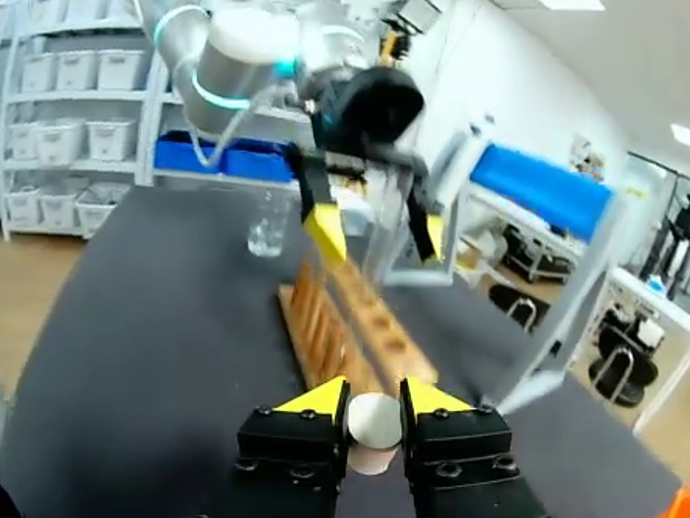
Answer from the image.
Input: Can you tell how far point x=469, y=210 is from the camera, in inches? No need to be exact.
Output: 124
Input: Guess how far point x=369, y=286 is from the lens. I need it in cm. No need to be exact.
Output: 29
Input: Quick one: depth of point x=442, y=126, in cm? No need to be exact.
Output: 270
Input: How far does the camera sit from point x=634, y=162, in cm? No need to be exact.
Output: 392
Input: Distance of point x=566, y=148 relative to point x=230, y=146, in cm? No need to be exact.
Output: 396
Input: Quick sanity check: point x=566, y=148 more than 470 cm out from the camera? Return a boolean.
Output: False
